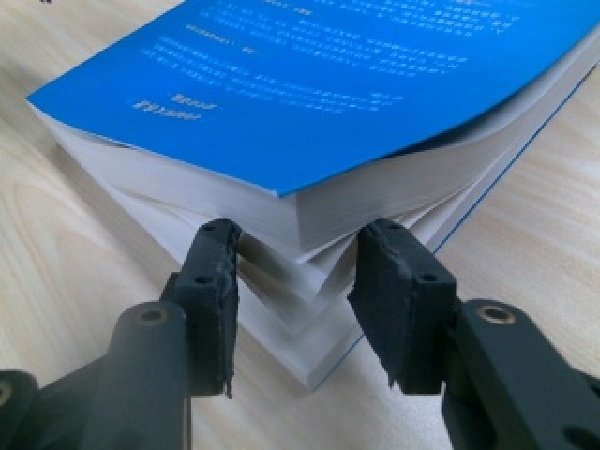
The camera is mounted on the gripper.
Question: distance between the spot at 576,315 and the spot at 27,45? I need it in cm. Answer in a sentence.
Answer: The direct distance between the spot at 576,315 and the spot at 27,45 works out to 31.6 centimetres.

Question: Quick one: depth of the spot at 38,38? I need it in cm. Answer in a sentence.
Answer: The z-distance from the camera to the spot at 38,38 is 24.6 centimetres.

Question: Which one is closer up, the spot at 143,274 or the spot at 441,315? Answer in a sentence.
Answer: For the spot at 143,274 versus the spot at 441,315, closer to the camera is the spot at 441,315.

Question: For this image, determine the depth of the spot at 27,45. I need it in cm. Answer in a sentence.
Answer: The distance between the camera and the spot at 27,45 comes out to 24.3 centimetres.

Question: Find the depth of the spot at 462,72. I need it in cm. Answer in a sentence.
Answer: From the lens, the spot at 462,72 is about 13.0 centimetres away.

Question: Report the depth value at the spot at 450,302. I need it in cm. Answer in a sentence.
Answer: The picture puts the spot at 450,302 at a depth of 7.6 centimetres.

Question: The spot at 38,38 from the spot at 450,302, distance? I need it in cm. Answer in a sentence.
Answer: The actual distance between the spot at 38,38 and the spot at 450,302 is close to 29.2 centimetres.

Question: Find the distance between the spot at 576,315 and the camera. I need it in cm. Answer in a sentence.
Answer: The distance between the camera and the spot at 576,315 comes out to 13.8 centimetres.

